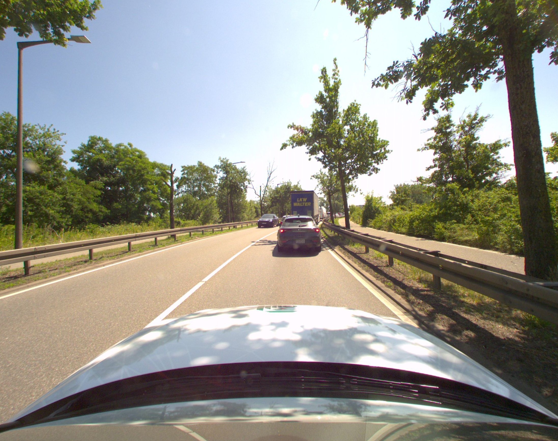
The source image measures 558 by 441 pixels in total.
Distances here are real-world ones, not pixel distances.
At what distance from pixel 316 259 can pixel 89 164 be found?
31931 millimetres

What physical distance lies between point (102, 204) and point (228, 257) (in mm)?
24896

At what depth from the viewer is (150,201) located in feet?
97.5

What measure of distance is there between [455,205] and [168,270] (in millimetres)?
12243

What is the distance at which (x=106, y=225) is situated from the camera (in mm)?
27370

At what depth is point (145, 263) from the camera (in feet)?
25.8

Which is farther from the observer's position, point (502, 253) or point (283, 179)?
point (283, 179)

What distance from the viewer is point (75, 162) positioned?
29.2 meters

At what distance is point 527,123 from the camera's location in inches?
129

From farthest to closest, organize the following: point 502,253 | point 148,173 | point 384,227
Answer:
point 148,173 > point 384,227 > point 502,253

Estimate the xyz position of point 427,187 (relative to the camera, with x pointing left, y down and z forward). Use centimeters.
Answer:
(-893, -199, 1507)

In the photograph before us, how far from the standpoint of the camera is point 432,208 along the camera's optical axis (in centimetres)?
1168

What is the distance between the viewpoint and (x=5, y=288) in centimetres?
507

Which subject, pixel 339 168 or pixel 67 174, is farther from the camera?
pixel 67 174

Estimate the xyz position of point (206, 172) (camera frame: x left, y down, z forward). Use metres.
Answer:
(15.39, -9.97, 51.62)

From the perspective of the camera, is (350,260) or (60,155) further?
(60,155)

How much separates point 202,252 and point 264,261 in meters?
3.39

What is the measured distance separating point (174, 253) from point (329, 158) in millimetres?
10724

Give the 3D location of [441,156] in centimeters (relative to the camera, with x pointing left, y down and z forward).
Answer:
(-789, -308, 1212)

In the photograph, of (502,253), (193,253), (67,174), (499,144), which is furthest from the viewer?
(67,174)

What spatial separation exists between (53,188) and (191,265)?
22.1m

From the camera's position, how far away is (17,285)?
5.31 meters

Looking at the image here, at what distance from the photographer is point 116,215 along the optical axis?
1189 inches
